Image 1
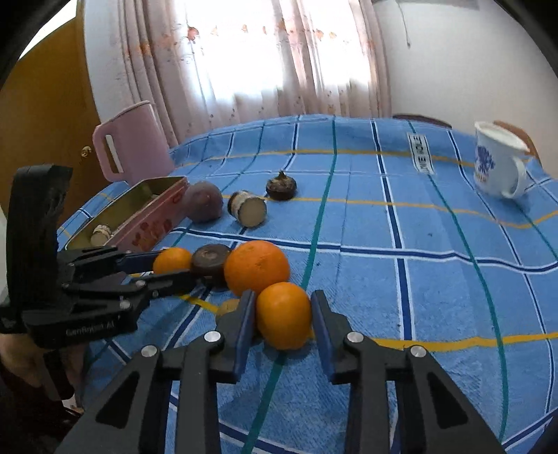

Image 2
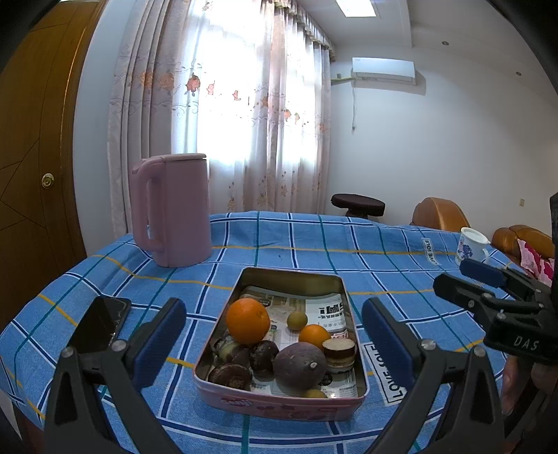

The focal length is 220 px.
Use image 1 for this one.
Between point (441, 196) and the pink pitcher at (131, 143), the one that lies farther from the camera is the pink pitcher at (131, 143).
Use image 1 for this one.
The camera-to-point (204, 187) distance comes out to 23.2 centimetres.
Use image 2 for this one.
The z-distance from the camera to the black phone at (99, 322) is 20.7 centimetres.
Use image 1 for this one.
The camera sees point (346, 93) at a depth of 148.5 centimetres.
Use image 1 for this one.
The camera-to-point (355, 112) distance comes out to 165.8 centimetres.
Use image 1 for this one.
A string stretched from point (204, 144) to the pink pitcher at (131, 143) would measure 19.2 centimetres.
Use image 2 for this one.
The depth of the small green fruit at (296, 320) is 25.2 centimetres.
